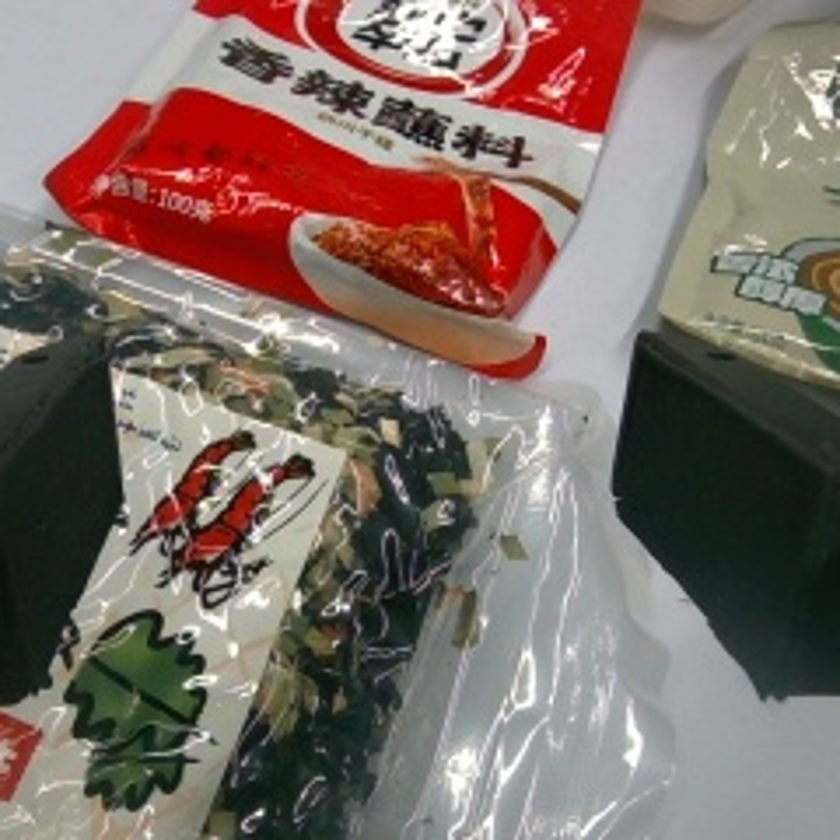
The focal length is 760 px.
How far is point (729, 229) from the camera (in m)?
0.246
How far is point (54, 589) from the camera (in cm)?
8.7
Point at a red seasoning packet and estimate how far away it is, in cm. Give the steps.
Location: (344, 148)
Opposite edges: (149, 74), (584, 194)
Size in pixels = √((584 - 149)² + (194 - 74)²) = 451 px
Real size ≈ 15.3 cm
Distance from the camera = focal length · real size / size in pixels = 760 · 15.3 / 451 = 25.8 cm
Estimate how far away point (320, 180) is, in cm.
22.0
